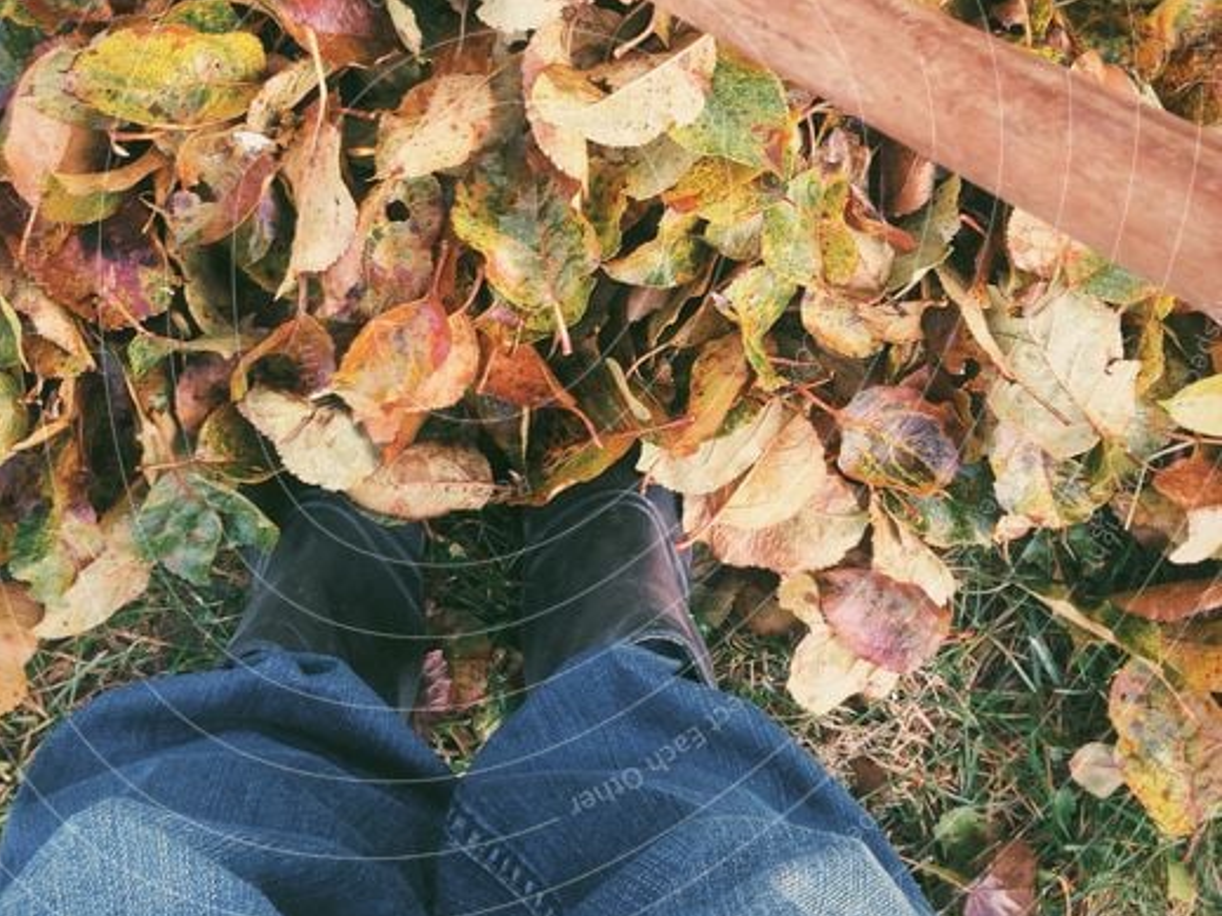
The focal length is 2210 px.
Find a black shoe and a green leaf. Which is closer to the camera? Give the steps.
Black shoe: at (606, 578), depth ≈ 118.6 cm
Green leaf: at (168, 74), depth ≈ 102.5 cm
Compare the depths: 102.5 < 118.6
Closer: green leaf
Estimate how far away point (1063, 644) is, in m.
1.25
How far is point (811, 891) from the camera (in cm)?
101.0
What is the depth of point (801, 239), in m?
1.07
